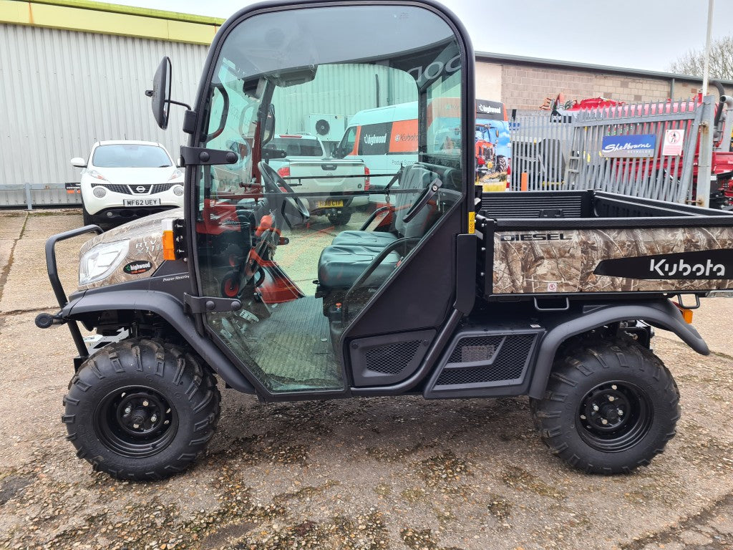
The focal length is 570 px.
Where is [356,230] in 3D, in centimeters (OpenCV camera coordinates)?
(-4, -20, 260)

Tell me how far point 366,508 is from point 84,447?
1.34 meters

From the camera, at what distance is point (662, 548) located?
2271 mm

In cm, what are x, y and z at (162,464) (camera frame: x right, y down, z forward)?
(-97, 90, 269)

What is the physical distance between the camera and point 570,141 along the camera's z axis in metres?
11.1

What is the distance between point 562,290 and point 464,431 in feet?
3.66

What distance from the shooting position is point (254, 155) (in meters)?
2.51

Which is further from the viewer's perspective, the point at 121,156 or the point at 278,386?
the point at 121,156

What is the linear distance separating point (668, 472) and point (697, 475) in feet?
0.43

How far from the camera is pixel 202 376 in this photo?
271 cm

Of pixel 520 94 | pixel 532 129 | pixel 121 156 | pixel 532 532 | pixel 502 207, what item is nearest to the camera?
pixel 532 532

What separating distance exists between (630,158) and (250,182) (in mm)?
8889

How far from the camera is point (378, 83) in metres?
2.51

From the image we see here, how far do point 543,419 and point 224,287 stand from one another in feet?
5.40

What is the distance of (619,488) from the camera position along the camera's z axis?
2689 mm

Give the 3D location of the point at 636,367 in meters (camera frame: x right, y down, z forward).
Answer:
(1.27, 0.43, 2.66)

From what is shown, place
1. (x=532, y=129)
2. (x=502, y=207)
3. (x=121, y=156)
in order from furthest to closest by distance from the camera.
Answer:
(x=532, y=129), (x=121, y=156), (x=502, y=207)

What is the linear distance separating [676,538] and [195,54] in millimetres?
14014

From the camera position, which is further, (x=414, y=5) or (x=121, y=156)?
(x=121, y=156)

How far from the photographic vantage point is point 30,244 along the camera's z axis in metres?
9.01

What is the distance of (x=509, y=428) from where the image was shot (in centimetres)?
328

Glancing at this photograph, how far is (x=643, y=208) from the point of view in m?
3.30

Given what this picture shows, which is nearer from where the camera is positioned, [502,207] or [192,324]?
[192,324]
